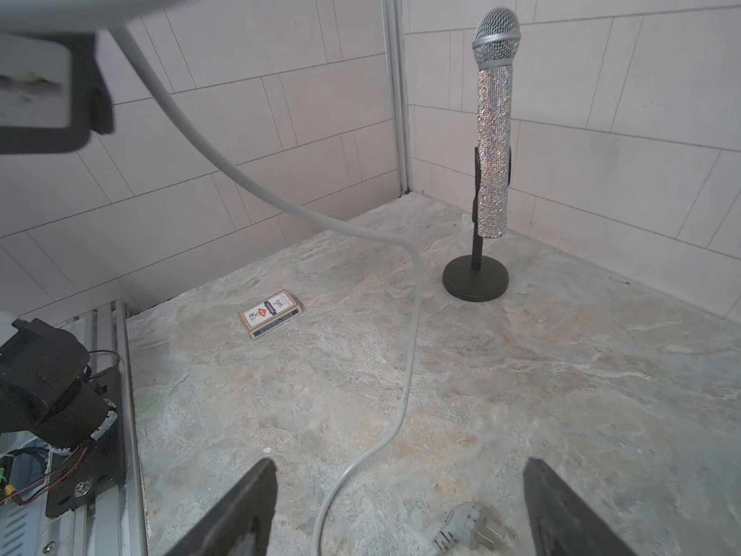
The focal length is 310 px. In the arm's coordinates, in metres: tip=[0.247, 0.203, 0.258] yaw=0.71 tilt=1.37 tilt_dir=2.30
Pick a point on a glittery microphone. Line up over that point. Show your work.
Glittery microphone: at (496, 39)
Spot straight below the gripper: below the picture
Offset right in the picture: about 0.109 m
Offset up in the picture: about 0.366 m
Picture right, in the arm's axes = (cos(yaw), sin(yaw)) = (cos(0.71), sin(0.71)) = (0.758, 0.652)
Picture up, in the arm's axes = (-sin(yaw), cos(yaw)) = (-0.652, 0.758)
Move = offset right * picture right + offset up * picture up = 0.109 * (0.758, 0.652) + 0.366 * (-0.652, 0.758) = (-0.156, 0.348) m
New position = tip + move = (0.247, 0.203) + (-0.156, 0.348) = (0.091, 0.551) m
Distance to move = sqrt((-0.156)^2 + 0.348^2) = 0.381 m
Lined up before the move (within 0.02 m)? 0.381 >= 0.02, so no
